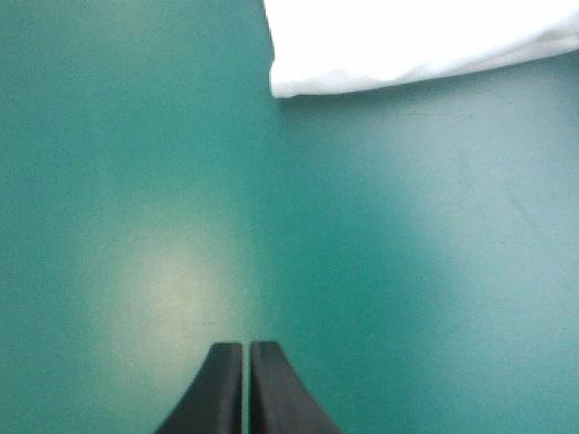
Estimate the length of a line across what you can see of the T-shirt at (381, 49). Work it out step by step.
Physical span ≈ 13.3 cm
Endpoints: (274, 49), (578, 49)
Span in pixels = 578 - 274 = 304 px
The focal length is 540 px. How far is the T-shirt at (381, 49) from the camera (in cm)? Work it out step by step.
Distance from the camera = focal length * physical span / span in pixels = 540 * 13.3 / 304 = 23.6 cm
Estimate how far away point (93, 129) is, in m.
0.298
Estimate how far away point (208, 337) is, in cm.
28.8
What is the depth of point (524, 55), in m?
0.244
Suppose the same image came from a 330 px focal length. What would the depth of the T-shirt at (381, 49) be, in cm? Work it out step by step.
Distance from the camera = focal length * physical span / span in pixels = 330 * 13.3 / 304 = 14.4 cm
